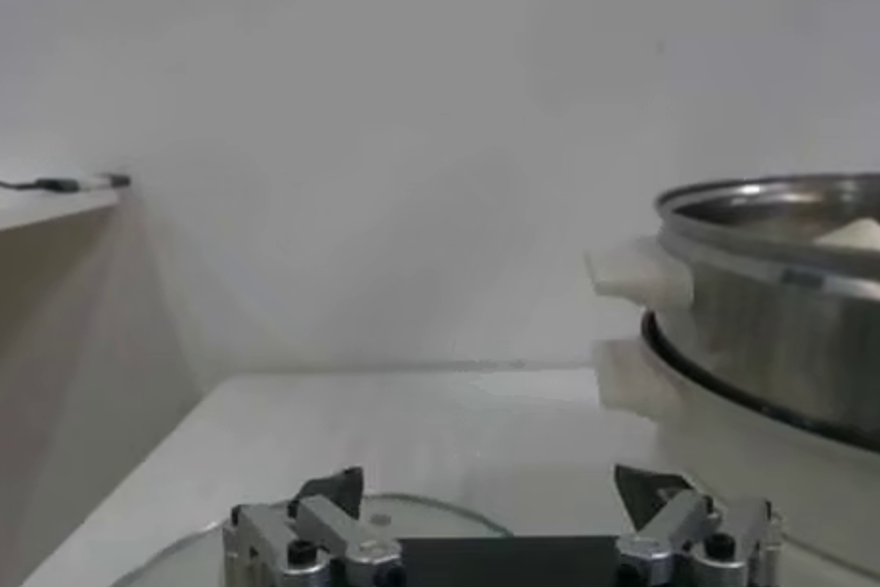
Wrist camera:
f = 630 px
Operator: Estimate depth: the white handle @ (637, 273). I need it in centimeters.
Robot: Approximately 30 cm.
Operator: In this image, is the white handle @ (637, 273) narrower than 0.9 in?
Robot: No.
